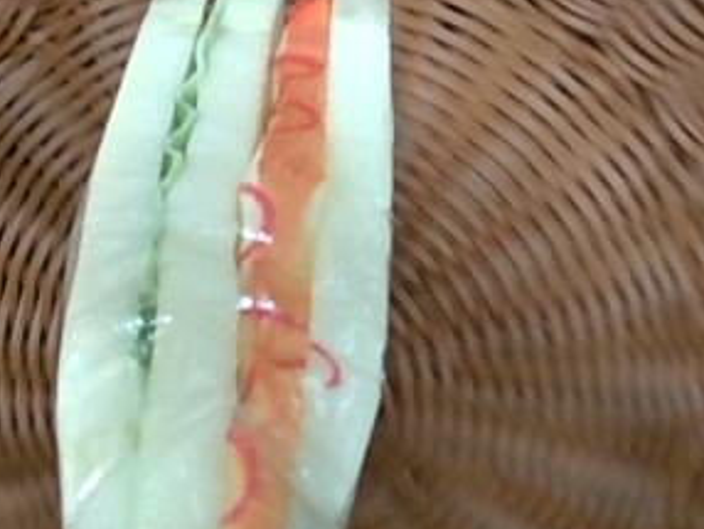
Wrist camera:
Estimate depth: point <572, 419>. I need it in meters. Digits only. 0.248
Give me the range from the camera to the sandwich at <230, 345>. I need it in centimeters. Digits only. 14.3
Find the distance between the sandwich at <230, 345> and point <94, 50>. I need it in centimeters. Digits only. 12.5
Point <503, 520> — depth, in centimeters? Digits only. 25.5
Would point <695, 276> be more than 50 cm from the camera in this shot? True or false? False
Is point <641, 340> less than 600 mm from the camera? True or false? True
